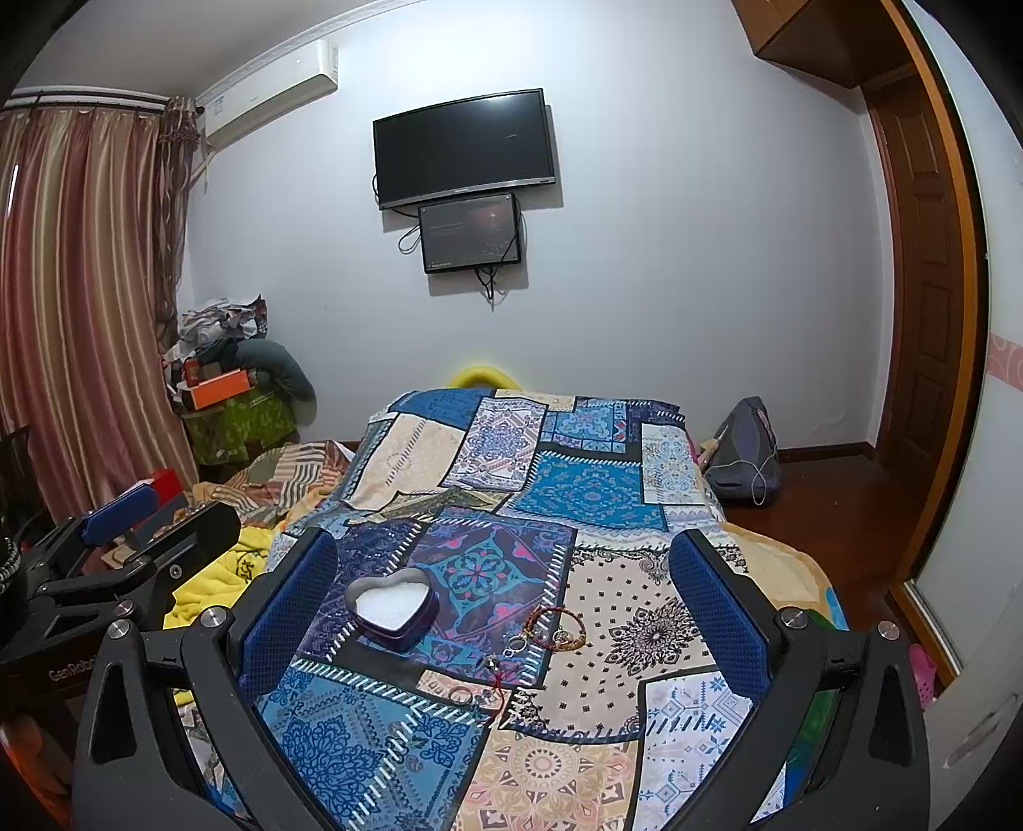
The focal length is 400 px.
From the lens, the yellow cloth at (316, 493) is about 81.9 cm away.
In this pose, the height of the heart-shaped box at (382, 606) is 4.2 cm.
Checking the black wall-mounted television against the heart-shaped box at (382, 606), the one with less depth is the heart-shaped box.
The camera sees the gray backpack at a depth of 130.6 cm.
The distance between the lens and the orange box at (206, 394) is 133.7 cm.
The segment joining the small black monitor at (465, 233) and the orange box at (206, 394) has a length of 126.9 cm.
